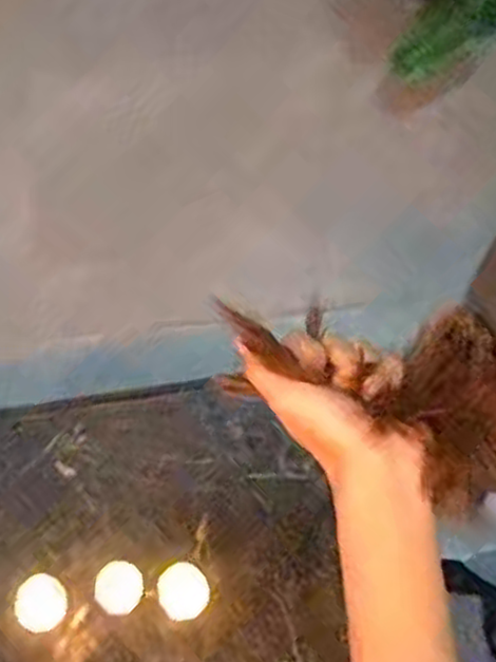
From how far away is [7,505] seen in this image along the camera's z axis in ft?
3.25

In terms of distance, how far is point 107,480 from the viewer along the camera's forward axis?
97.5 cm

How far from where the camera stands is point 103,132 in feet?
5.63

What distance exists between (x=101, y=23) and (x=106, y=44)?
0.05 meters

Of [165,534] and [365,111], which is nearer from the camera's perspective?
[165,534]

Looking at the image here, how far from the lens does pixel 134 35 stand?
1.67 meters

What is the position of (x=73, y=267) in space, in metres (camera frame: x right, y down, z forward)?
(-0.402, -0.148, 1.733)

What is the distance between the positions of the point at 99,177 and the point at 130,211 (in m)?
0.11

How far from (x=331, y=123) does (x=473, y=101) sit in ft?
1.05

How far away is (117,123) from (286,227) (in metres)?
0.48

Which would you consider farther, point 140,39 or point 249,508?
point 140,39

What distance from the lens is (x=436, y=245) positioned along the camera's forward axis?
5.946ft

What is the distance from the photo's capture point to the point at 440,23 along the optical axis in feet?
5.07

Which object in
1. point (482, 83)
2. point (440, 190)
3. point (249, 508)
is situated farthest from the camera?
point (440, 190)

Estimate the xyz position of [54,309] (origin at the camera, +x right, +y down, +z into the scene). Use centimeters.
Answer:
(-44.1, -5.2, 172.3)

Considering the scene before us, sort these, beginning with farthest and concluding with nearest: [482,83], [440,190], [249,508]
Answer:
[440,190] > [482,83] > [249,508]

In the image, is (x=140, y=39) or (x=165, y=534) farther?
(x=140, y=39)

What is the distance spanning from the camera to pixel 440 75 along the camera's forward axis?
1620 mm

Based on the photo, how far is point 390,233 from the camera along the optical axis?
1839 mm

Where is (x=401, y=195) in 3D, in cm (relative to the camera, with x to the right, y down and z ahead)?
(36.3, -32.5, 180.6)

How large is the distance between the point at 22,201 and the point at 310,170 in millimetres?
682

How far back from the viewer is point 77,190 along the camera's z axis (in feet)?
5.62

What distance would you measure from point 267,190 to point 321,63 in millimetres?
329
